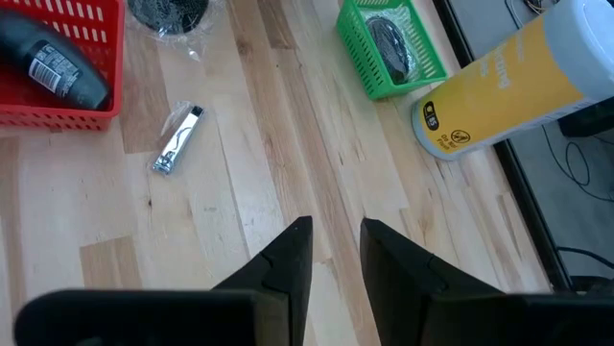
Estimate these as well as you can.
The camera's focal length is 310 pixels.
- Starting from the current fingertip position, how should the arm move in the gripper frame to reach the dark bottle? No need to be exact. Reply in plain English.
- Travel 21 cm left, 6 cm up and 16 cm forward.
